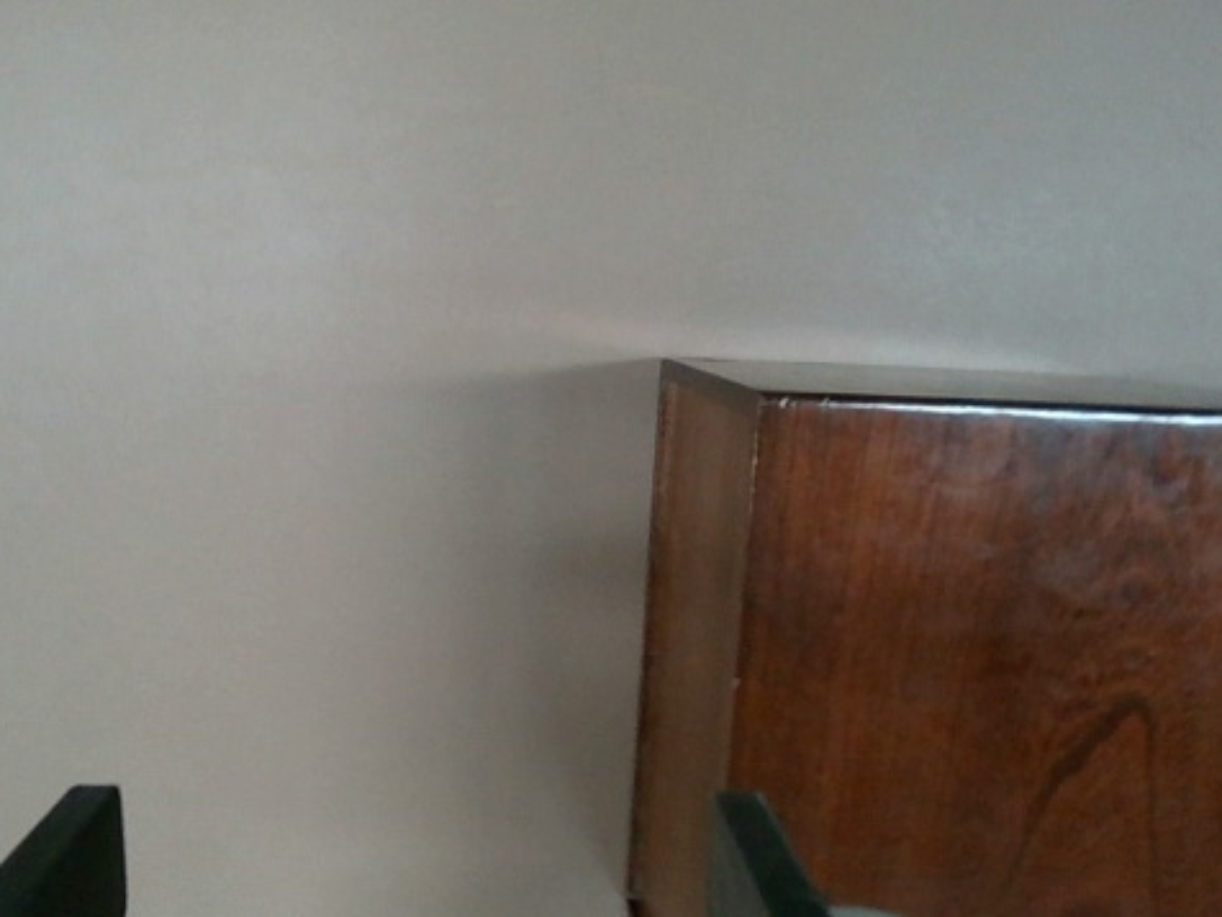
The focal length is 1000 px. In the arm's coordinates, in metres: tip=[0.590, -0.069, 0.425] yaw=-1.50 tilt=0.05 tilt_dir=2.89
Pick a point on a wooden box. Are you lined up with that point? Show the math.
Wooden box: at (969, 620)
Spot straight below the gripper: (471, 474)
Gap right in the image ≈ 0.197 m
Gap up in the image ≈ -0.031 m
Image right, in the arm's axes = (cos(yaw), sin(yaw)) = (cos(-1.50), sin(-1.50)) = (0.071, -0.997)
Image up, in the arm's axes = (-sin(yaw), cos(yaw)) = (0.997, 0.071)
Move = gap right × image right + gap up × image up = 0.197 × (0.071, -0.997) + (-0.031) × (0.997, 0.071) = (-0.017, -0.199) m
Goal = tip + move = (0.590, -0.069) + (-0.017, -0.199) = (0.573, -0.268) m
Distance to move = √((-0.017)² + (-0.199)²) = 0.200 m
Lined up (within 0.02 m)? 0.200 ≥ 0.02, so no
